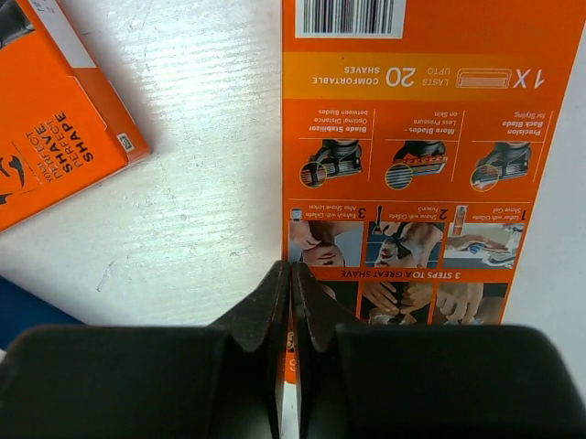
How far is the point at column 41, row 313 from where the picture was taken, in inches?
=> ~7.2 inches
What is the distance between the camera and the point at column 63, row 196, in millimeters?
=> ~140 millimeters
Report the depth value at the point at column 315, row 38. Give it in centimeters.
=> ~11.7 centimeters
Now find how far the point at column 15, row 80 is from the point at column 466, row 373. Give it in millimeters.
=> ~157 millimeters
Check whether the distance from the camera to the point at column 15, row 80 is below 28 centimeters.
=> Yep
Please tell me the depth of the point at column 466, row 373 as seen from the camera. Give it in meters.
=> ~0.031 meters
